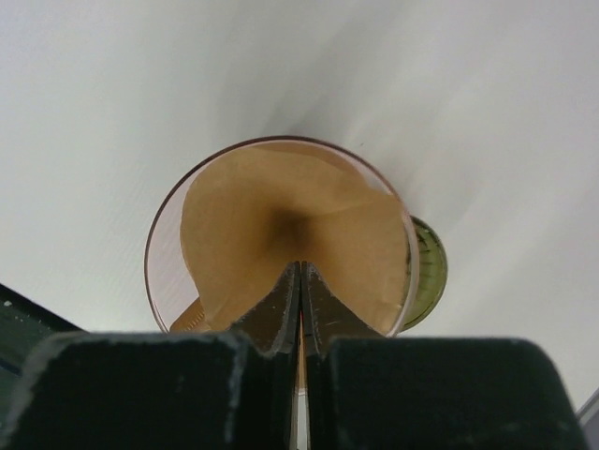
Has the spot at x=18, y=118 got more than 13 cm of space between it and the camera? Reply YES or NO. Answer: YES.
Which sits further from the lens, the spot at x=161, y=270 or the spot at x=410, y=19? Reply in plain English. Answer: Looks like the spot at x=410, y=19.
Report the point-to-point distance between the spot at x=18, y=118 and the spot at x=162, y=262. Reply in plain English. Answer: 29.3 cm or so.
I want to know how far the spot at x=161, y=270 is from the spot at x=135, y=40. Reply in plain English. Answer: approx 27.1 cm
Quick one: depth of the spot at x=162, y=262? Reply in plain English. Answer: Somewhere near 14.8 cm.
Depth estimate for the spot at x=433, y=289, please. Reply in plain English. Answer: The spot at x=433, y=289 sits about 31.0 cm away.
